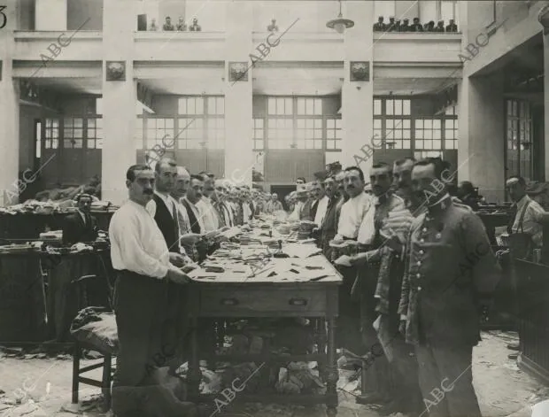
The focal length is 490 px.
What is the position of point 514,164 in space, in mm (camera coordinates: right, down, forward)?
(7375, -1363, 15062)

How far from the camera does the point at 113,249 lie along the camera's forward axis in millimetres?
3154

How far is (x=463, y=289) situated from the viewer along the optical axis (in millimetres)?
2711

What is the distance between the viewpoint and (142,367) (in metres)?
3.20

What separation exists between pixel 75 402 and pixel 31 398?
1.21ft

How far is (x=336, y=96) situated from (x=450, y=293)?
16.6 metres

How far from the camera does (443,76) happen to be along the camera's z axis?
1390cm

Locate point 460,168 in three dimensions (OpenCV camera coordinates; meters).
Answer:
(5.30, -1.14, 13.98)

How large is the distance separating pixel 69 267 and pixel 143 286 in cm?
209

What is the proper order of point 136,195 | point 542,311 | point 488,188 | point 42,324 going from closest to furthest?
point 136,195, point 542,311, point 42,324, point 488,188

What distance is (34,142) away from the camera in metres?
18.1

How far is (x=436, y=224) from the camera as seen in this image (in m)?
2.79

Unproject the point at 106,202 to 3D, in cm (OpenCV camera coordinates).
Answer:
(-379, -14, 1105)

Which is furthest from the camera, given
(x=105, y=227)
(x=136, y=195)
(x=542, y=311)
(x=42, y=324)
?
(x=105, y=227)

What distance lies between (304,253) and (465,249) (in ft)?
7.99

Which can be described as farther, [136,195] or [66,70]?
[66,70]

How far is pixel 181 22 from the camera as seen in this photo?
14.1 metres

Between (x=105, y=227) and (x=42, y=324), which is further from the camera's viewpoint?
(x=105, y=227)

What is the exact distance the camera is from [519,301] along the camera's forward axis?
4645 millimetres

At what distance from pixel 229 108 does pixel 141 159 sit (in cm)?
548

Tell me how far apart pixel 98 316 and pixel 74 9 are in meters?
14.5

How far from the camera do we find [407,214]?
3.37 m
